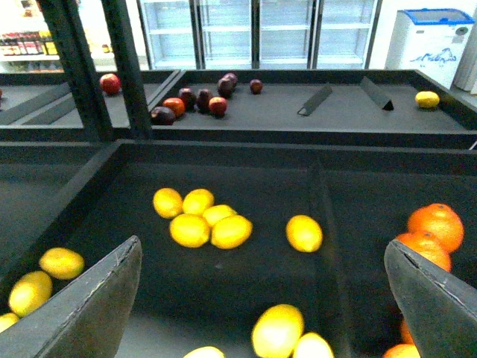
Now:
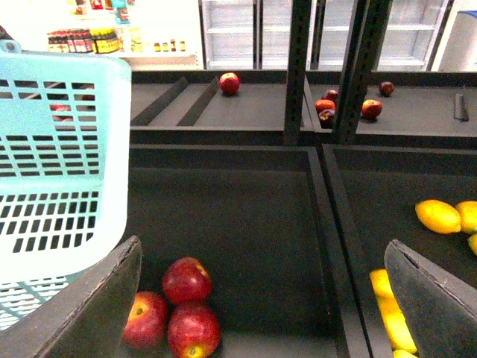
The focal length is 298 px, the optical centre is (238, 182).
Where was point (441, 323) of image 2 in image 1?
on the gripper
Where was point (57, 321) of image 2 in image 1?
on the gripper
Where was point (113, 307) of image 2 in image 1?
on the gripper
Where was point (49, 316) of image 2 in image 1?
on the gripper
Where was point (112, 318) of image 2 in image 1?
on the gripper
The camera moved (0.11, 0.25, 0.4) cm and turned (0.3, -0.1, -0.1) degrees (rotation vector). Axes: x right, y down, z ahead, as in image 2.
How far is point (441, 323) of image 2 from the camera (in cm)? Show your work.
In image 1: it moves with the camera, so can't triangulate
Estimated depth ≈ 7.6 cm
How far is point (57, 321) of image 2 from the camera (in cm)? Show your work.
In image 1: it moves with the camera, so can't triangulate
Estimated depth ≈ 6.3 cm
